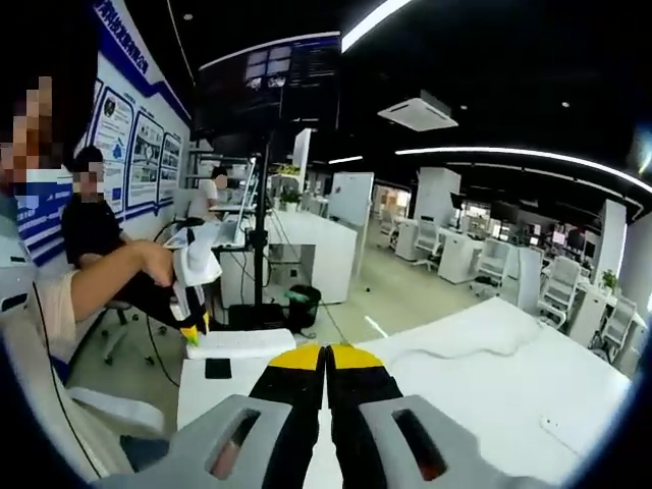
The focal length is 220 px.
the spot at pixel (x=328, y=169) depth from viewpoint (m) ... 4.91
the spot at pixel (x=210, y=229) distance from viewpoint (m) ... 0.73
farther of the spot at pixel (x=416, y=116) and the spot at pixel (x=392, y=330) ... spot at pixel (x=416, y=116)
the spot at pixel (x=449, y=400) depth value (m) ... 0.27
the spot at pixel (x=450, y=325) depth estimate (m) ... 0.54
